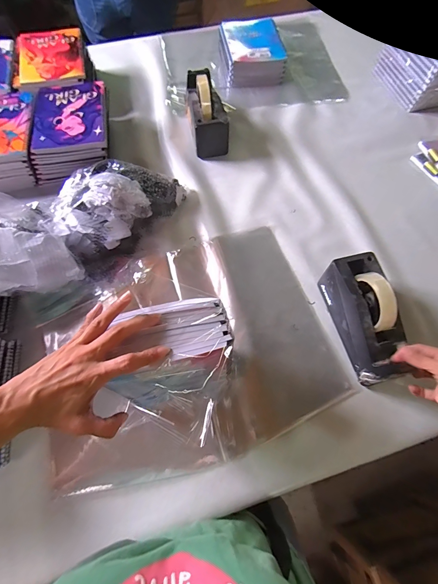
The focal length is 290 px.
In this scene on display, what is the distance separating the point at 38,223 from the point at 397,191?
0.747m

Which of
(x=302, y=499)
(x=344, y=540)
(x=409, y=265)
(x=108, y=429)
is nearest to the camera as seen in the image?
(x=108, y=429)

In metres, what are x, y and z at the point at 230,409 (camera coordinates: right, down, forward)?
(0.019, 0.192, 0.469)

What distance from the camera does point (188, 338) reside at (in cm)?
32.1

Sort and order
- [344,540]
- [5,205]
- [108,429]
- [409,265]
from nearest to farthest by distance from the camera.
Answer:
1. [108,429]
2. [5,205]
3. [409,265]
4. [344,540]

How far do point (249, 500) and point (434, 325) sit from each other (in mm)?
427

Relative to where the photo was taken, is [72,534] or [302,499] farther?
[302,499]

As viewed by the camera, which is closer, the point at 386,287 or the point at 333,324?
the point at 386,287

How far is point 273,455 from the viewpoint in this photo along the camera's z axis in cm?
44.2

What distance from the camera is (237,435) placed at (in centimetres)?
45.3

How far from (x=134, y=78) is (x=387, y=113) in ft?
2.279

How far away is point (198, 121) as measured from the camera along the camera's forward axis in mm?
620

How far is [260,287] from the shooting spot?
1.833 feet

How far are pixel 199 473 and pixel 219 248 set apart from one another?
1.298 ft

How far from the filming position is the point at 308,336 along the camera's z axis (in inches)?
20.32

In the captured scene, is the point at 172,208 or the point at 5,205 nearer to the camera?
the point at 5,205

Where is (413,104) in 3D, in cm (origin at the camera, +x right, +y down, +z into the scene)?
(49.6, -48.0, 73.3)

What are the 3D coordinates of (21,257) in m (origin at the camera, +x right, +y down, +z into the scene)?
(-0.322, -0.057, 0.467)

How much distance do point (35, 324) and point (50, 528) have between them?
0.995ft

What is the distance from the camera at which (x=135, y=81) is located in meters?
0.806

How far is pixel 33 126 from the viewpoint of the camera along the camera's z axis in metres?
0.607

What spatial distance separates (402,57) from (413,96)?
0.348 feet

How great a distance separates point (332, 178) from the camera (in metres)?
0.672
